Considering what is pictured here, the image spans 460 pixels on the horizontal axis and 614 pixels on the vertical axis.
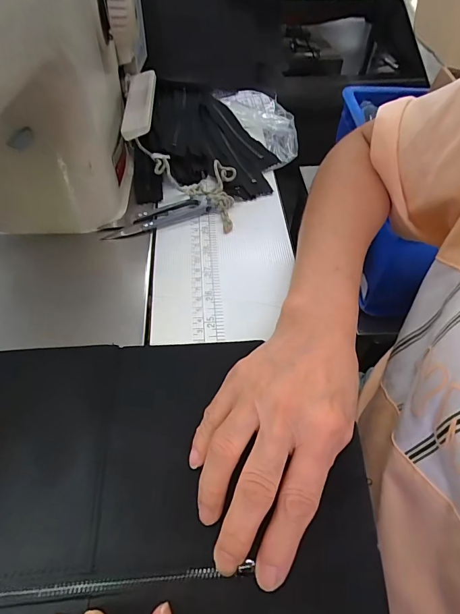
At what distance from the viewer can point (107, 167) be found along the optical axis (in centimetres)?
32.3

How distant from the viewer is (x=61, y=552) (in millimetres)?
186

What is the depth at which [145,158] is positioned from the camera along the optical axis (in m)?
0.386

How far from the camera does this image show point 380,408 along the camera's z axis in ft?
1.035

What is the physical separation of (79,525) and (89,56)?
323 mm

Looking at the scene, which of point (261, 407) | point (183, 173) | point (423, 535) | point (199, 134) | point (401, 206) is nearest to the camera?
point (261, 407)

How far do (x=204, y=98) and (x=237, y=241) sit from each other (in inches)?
10.14

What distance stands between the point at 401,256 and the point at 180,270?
33.4 centimetres

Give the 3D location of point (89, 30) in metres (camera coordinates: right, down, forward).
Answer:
(-0.106, -0.209, 0.287)

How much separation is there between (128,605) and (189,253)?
23.7 centimetres

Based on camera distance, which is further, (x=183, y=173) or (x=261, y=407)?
(x=183, y=173)

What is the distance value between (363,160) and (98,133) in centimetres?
21.4

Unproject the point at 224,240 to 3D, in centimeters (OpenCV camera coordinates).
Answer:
(-0.4, -5.9, 33.7)

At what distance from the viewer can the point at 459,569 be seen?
0.741 ft

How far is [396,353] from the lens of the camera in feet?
1.043

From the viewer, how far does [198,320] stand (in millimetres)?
282

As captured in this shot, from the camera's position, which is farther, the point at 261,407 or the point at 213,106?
the point at 213,106

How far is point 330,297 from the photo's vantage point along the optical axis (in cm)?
25.0

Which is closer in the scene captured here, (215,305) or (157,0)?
(215,305)

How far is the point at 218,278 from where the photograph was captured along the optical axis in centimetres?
31.0

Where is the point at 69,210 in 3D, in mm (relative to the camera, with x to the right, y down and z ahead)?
(-135, -80, 318)

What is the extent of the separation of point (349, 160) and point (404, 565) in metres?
0.309

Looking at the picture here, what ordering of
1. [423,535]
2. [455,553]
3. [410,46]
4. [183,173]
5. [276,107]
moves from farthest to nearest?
1. [410,46]
2. [276,107]
3. [183,173]
4. [423,535]
5. [455,553]
